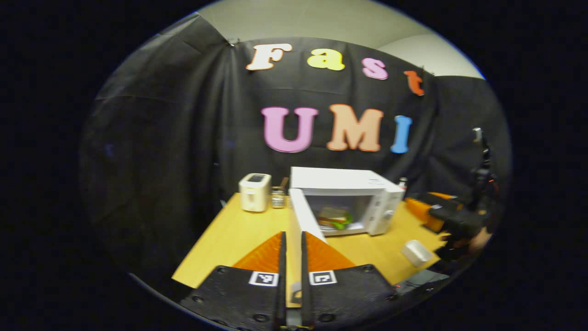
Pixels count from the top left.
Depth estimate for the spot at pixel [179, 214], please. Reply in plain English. By my estimate, the spot at pixel [179, 214] is 511 mm from the camera.
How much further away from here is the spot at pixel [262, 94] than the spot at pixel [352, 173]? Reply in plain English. The distance from the camera to the spot at pixel [262, 94] exceeds that to the spot at pixel [352, 173] by 133 mm.
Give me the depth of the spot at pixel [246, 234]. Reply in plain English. The spot at pixel [246, 234] sits 478 mm from the camera.
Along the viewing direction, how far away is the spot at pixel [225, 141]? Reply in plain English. Seen from the camera, the spot at pixel [225, 141] lies at a depth of 766 mm.
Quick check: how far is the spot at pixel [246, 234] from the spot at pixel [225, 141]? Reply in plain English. The distance separating the spot at pixel [246, 234] and the spot at pixel [225, 141] is roughly 584 mm.
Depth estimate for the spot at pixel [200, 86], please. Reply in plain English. Along the camera's viewing axis, the spot at pixel [200, 86] is 537 mm out.
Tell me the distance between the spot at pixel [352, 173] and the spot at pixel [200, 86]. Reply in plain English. The real-world distance between the spot at pixel [352, 173] and the spot at pixel [200, 86] is approximately 898 mm.
